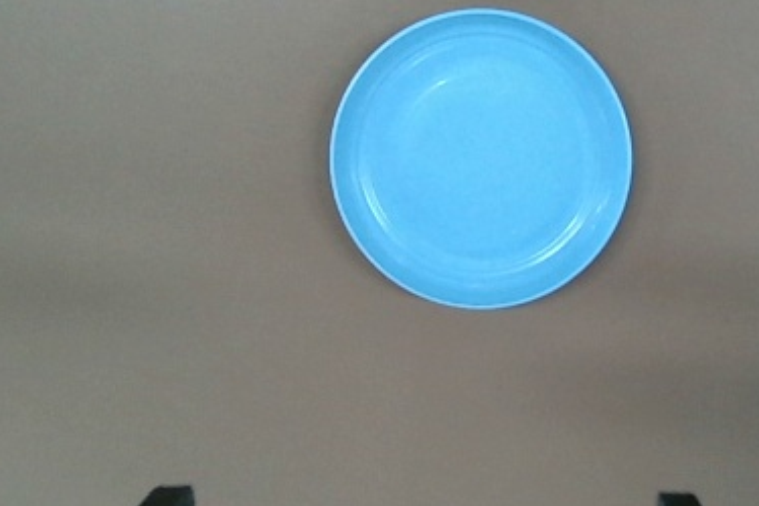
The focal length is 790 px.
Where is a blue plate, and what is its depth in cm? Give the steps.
Location: (482, 146)
Edge pixels: (330, 157), (630, 157)
Size in pixels = 630 - 330 = 300 px
Real size ≈ 19.9 cm
Depth = focal length · real size / size in pixels = 790 · 19.9 / 300 = 52.4 cm
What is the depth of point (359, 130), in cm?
52.4
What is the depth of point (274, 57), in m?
0.523
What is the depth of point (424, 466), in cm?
58.2
